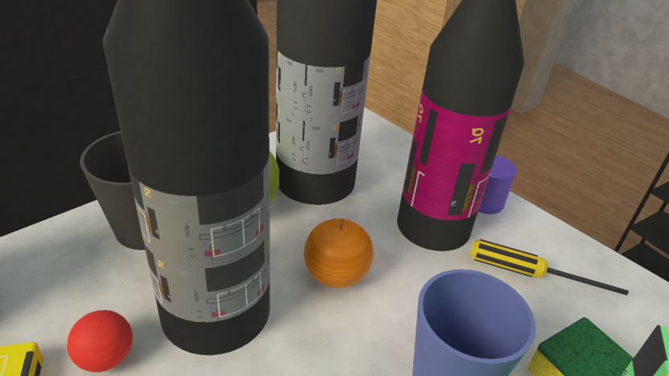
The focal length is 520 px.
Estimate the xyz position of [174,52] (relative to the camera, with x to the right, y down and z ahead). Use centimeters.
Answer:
(-7.7, -6.5, 25.4)

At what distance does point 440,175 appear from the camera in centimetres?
45.3

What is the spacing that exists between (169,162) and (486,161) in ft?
0.896

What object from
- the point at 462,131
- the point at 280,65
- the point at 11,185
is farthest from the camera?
the point at 11,185

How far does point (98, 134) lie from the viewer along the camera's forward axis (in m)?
0.762

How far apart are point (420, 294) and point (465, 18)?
207 millimetres

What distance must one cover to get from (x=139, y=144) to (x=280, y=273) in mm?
214

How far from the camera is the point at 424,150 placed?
453 millimetres

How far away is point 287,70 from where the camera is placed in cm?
46.8

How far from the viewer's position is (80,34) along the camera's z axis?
0.675 m

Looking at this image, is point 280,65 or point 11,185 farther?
point 11,185

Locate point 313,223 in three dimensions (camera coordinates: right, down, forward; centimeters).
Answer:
(-2.1, 3.5, 52.4)

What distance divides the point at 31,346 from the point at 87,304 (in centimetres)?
6.0

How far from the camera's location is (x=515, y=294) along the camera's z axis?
1.119 ft

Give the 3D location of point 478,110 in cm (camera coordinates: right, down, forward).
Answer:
(11.3, -6.1, 41.0)

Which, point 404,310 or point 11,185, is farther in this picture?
point 11,185

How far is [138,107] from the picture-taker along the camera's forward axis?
0.893 feet

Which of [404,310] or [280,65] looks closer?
[404,310]

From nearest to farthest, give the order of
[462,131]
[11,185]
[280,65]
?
1. [462,131]
2. [280,65]
3. [11,185]

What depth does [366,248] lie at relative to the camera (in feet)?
1.431

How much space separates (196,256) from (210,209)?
40 mm

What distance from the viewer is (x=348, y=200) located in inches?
21.91

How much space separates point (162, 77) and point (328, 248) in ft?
0.702
